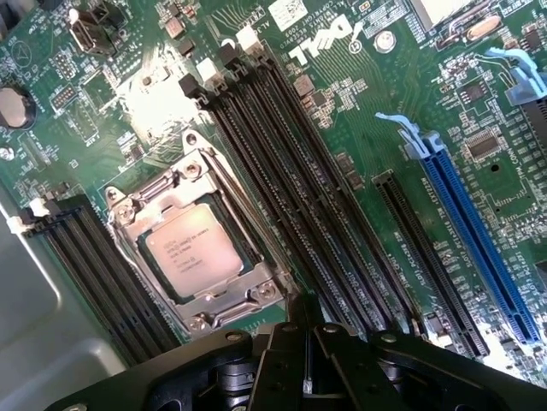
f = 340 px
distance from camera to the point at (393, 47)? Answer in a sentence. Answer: The estimated depth of the point at (393, 47) from the camera is 13.1cm.
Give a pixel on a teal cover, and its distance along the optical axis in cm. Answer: I can't find the teal cover in this picture.
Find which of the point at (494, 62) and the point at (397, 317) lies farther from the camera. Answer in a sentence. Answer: Looking at the point at (494, 62) and the point at (397, 317), the one further back is the point at (397, 317).
